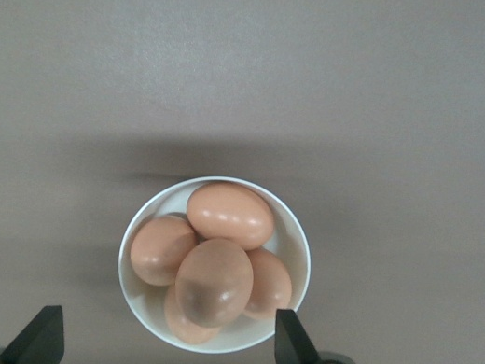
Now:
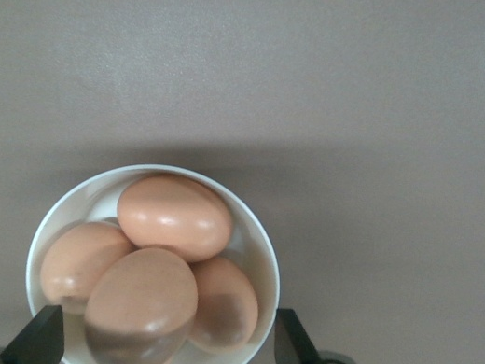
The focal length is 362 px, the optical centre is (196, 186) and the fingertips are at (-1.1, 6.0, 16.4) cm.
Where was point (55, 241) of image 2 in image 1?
[139, 230]
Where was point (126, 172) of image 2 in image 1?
[197, 180]
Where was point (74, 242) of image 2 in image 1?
[155, 231]
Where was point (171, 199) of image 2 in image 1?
[229, 201]
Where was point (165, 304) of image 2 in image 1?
[233, 280]
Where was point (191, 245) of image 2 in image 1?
[244, 238]
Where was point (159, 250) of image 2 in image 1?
[225, 241]
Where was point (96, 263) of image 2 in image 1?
[174, 248]
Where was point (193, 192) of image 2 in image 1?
[245, 197]
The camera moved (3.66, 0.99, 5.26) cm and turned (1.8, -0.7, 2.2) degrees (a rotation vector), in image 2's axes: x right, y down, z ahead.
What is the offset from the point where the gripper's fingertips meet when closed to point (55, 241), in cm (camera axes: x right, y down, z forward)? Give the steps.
In image 1: (139, 230)
Lens distortion: small
Corrected for the turn = (139, 230) rotated by (-1.8, 0.7, -2.2) degrees = (145, 244)
Parallax in x = 145 - 55 = 90 px
Pixels from centre = 145 - 196 = -51 px
Depth = (focal length * move right - pixels from centre * move ahead) / parallax = (362 * 3.66 - (-51) * 5.26) / 90 = (1324.92 - (-268.26)) / 90 = 1593.18 / 90 = 17.7 cm
Right of the camera = (x - centre x) * depth / focal length = (55 - 196) * 17.7 / 362 = -6.9 cm
Down from the camera = (y - centre y) * depth / focal length = (241 - 186) * 17.7 / 362 = 2.7 cm
Offset = (right, down, depth) - fingertips = (-6.9, 2.7, 17.7) - (-1.1, 6.0, 16.4) = (-5.8, -3.3, 1.3) cm
Would the fingertips close on that exact spot? no
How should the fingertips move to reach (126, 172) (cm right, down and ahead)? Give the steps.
In image 1: (197, 180)
Lens distortion: small
Corrected for the turn = (197, 180) rotated by (-1.8, 0.7, -2.2) degrees = (201, 191)
Parallax in x = 201 - 126 = 75 px
Pixels from centre = 201 - 196 = 5 px
Depth = (focal length * move right - pixels from centre * move ahead) / parallax = (362 * 3.66 - 5 * 5.26) / 75 = (1324.92 - 26.3) / 75 = 1298.62 / 75 = 17.3 cm
Right of the camera = (x - centre x) * depth / focal length = (126 - 196) * 17.3 / 362 = -3.3 cm
Down from the camera = (y - centre y) * depth / focal length = (172 - 186) * 17.3 / 362 = -0.7 cm
Offset = (right, down, depth) - fingertips = (-3.3, -0.7, 17.3) - (-1.1, 6.0, 16.4) = (-2.2, -6.7, 0.9) cm
Would the fingertips close on that exact spot? no
